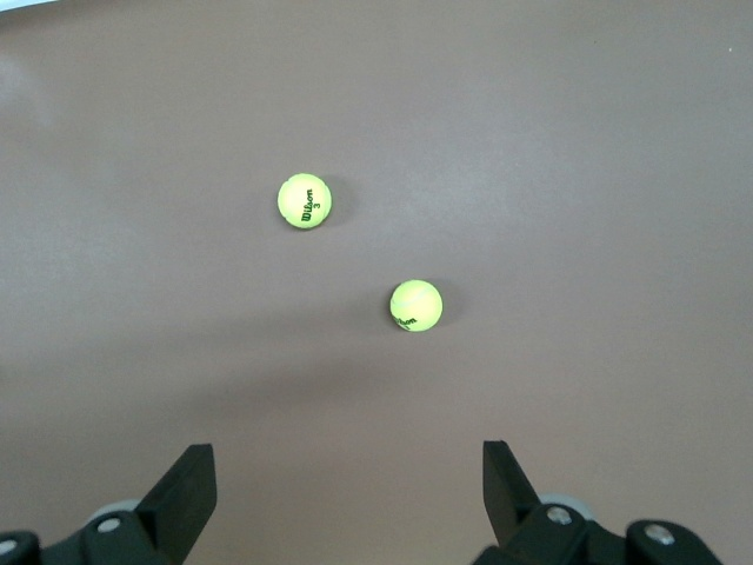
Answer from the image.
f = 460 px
I need the width of the yellow-green tennis ball @ [304, 199]. Measure in millimetres.
Around 65 millimetres, I'd say.
